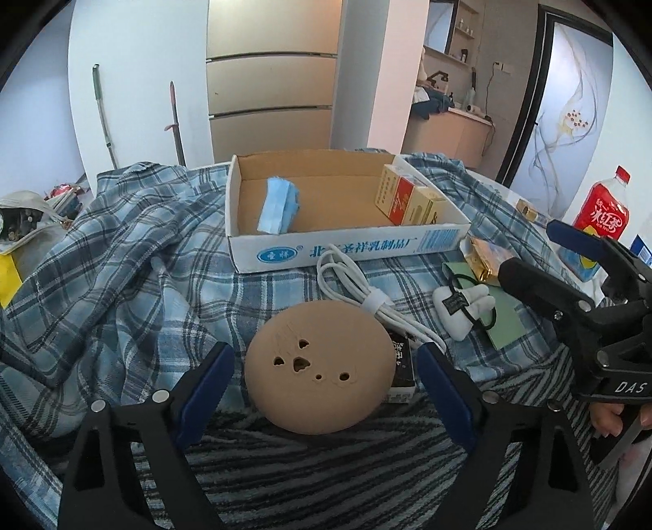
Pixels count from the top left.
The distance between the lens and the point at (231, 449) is 0.087 m.
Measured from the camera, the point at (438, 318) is 0.193 m away.
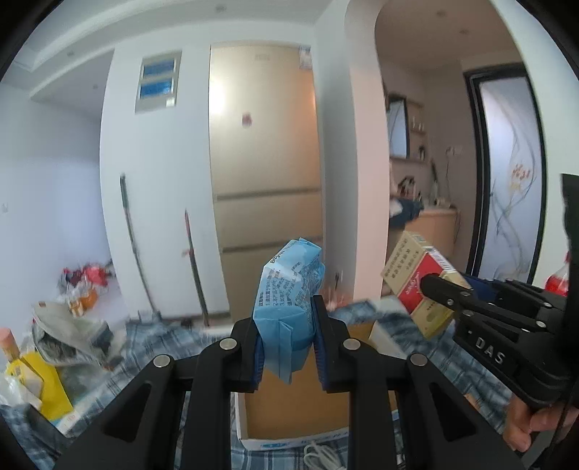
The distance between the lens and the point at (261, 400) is 0.258 m.
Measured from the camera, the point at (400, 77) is 1.480 m away.
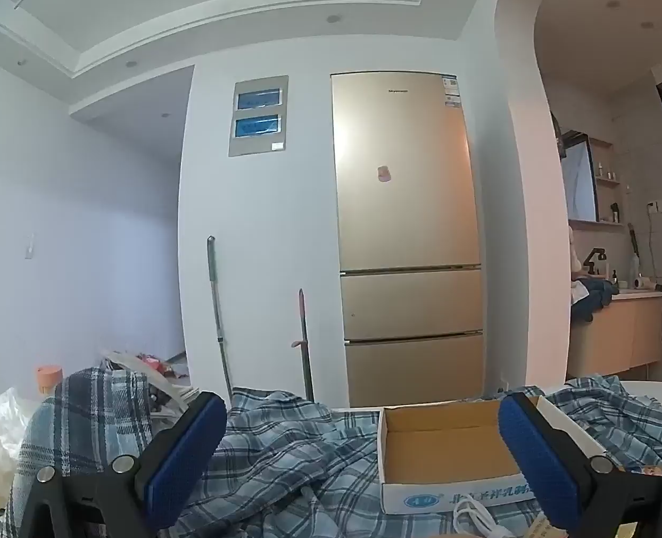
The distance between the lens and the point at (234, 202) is 1.720 m.
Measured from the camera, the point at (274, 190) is 1.705 m away.
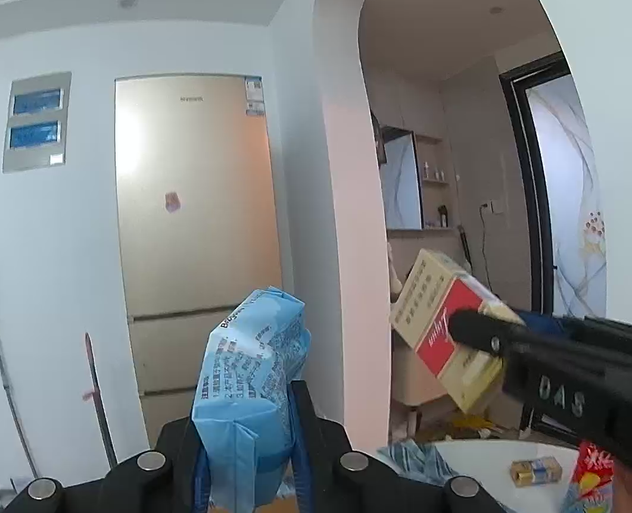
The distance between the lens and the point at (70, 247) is 1.347 m.
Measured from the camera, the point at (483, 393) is 0.173 m away.
